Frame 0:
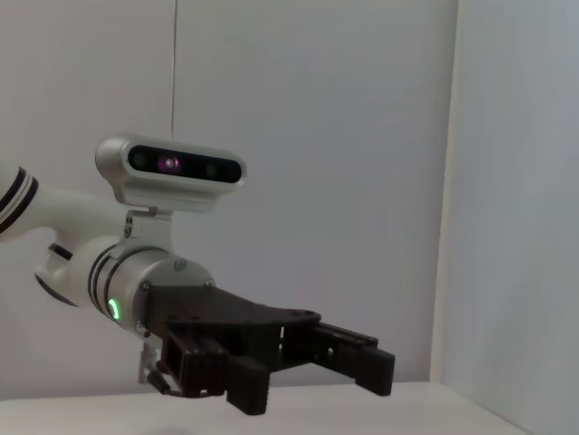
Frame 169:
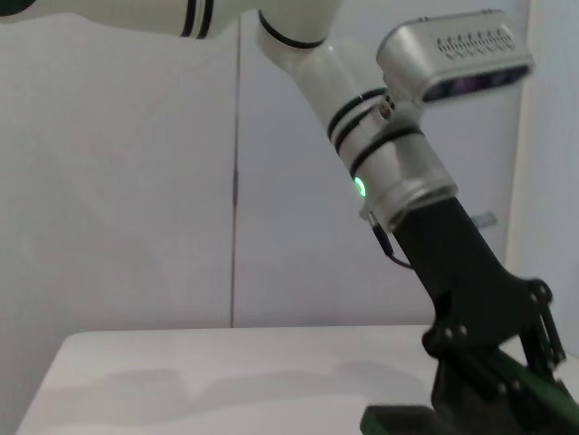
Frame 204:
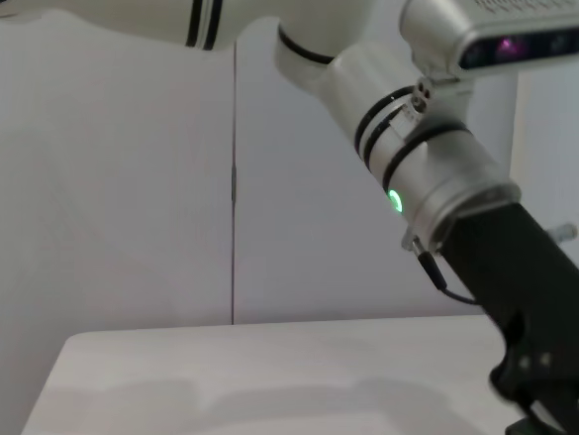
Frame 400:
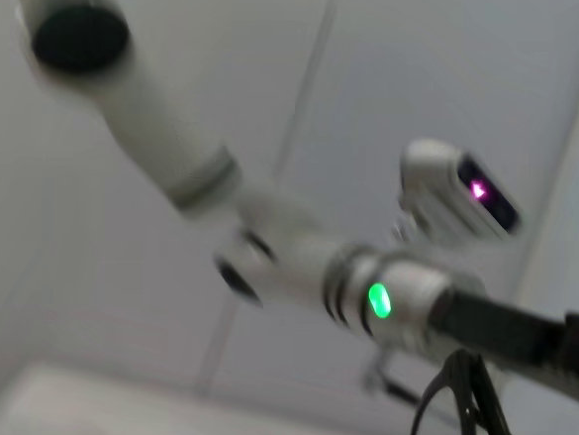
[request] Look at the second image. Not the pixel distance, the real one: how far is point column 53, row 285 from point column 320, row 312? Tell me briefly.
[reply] ~31.9 centimetres
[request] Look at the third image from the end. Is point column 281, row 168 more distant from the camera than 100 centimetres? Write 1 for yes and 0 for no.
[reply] 0
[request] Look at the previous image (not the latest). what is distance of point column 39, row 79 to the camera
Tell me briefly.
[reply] 65.3 centimetres or so.
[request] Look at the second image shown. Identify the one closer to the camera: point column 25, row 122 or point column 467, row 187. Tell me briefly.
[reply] Should be point column 25, row 122.
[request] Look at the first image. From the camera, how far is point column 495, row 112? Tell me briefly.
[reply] 73.7 centimetres from the camera.
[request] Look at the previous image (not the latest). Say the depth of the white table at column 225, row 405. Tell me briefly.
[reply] It's 51.6 centimetres away.
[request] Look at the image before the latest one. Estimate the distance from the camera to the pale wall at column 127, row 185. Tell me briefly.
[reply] Somewhere near 69.1 centimetres.
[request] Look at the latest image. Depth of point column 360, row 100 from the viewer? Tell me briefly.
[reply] 75.2 centimetres or so.
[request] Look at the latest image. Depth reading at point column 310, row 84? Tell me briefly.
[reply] Close to 73.7 centimetres.
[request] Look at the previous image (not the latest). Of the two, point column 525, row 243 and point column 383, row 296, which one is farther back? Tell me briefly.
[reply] Looks like point column 383, row 296.
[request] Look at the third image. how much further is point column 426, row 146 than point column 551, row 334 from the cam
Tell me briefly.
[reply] Close to 5.4 centimetres.
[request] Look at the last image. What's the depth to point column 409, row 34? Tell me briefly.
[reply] Looks like 76.2 centimetres.
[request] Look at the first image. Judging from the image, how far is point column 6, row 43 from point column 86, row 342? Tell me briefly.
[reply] Just about 34.1 centimetres.
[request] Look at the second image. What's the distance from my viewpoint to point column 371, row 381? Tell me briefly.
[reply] Depth: 59.8 centimetres.
